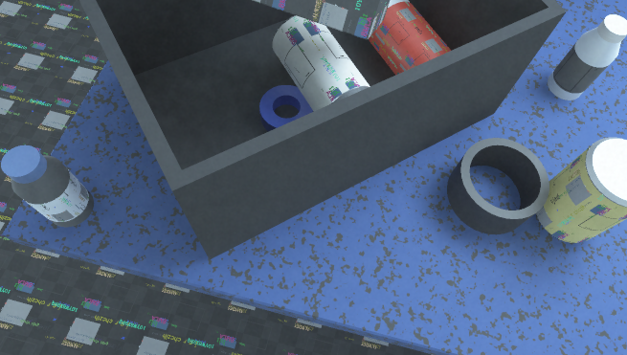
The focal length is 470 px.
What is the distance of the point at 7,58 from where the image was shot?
4.575 ft

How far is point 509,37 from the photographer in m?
0.400

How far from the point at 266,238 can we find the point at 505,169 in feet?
0.931

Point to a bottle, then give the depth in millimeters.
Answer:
[589,57], 521 millimeters

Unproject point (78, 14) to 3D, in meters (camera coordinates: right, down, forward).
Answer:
(-0.730, -0.508, 1.481)

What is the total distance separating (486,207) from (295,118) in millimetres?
227

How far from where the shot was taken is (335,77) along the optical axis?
1.579ft

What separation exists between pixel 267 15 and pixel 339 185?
0.826ft

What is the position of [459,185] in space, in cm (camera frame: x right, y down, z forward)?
(15.4, 0.8, 48.4)

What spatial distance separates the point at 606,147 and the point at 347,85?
0.256 metres

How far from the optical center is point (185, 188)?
32.9 cm

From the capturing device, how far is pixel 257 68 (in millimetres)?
579

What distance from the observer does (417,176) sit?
1.730 feet

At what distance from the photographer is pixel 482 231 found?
497 millimetres

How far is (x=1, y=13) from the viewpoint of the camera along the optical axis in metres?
1.466

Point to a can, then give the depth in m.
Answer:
(600, 189), 0.410 m
